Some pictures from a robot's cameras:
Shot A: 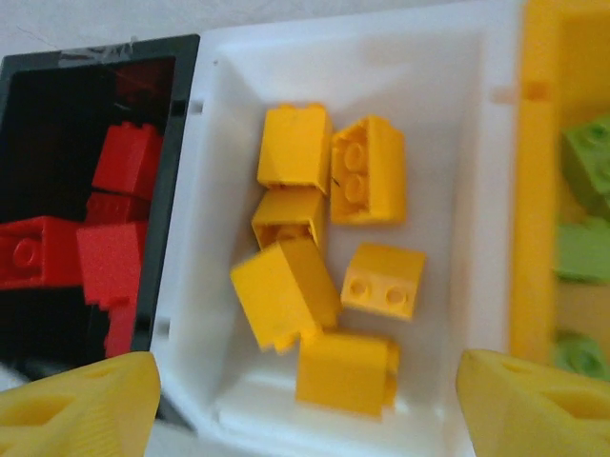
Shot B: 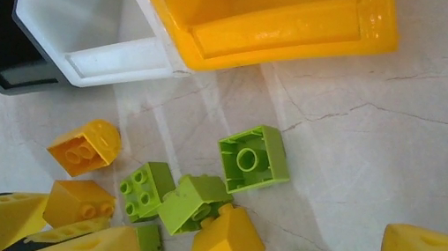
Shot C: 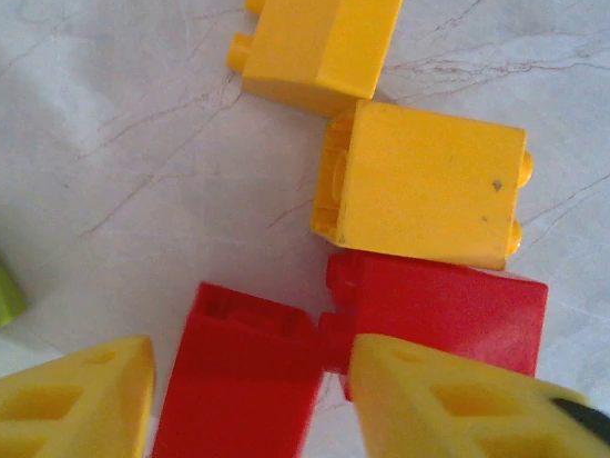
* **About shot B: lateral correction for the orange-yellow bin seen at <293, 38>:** Right.
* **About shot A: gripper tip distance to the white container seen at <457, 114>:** 13.9 cm.
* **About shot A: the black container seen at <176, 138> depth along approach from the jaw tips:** 8.7 cm.
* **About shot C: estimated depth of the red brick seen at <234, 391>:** 8.9 cm.
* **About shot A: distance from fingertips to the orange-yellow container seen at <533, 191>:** 8.4 cm.
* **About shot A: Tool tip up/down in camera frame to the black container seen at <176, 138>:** Up.
